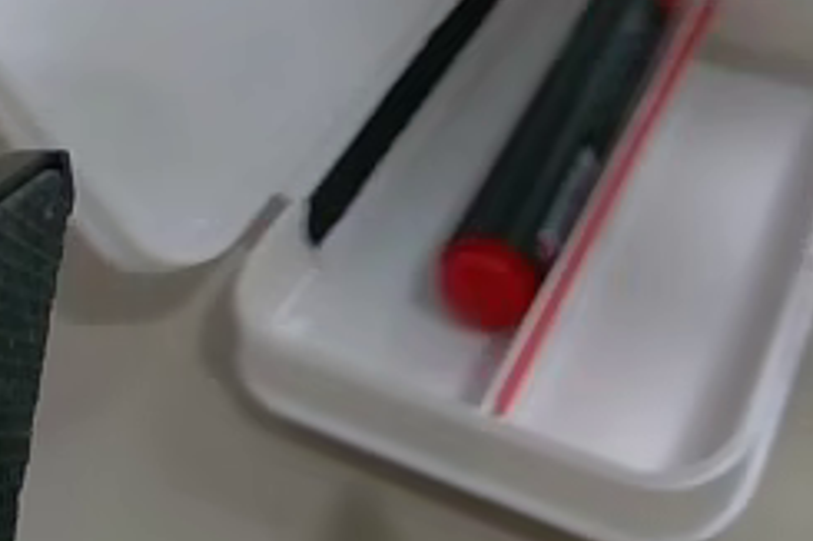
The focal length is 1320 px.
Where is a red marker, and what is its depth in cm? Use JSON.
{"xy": [502, 247], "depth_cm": 21.9}
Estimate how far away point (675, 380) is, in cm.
21.6
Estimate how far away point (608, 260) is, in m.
0.239
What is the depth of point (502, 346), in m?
0.225
